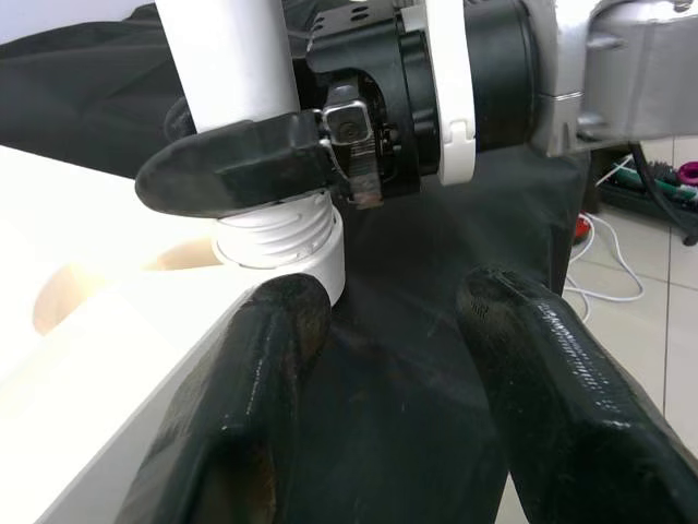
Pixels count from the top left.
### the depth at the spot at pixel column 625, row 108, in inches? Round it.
5 inches

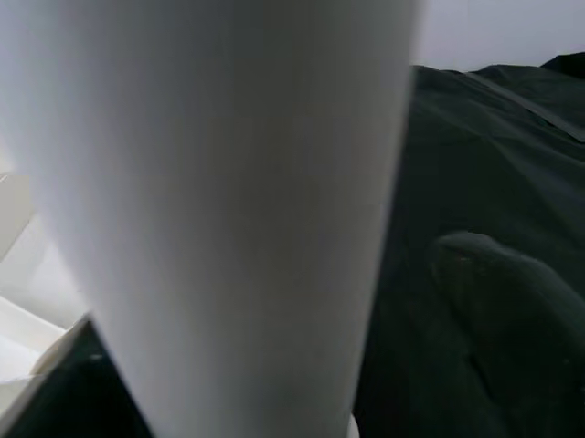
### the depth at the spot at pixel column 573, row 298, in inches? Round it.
3 inches

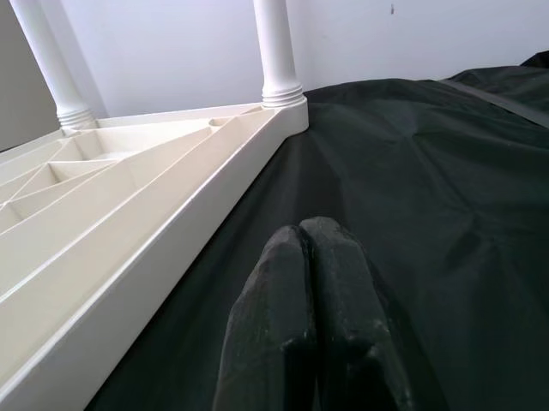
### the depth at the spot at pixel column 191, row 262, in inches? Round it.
8 inches

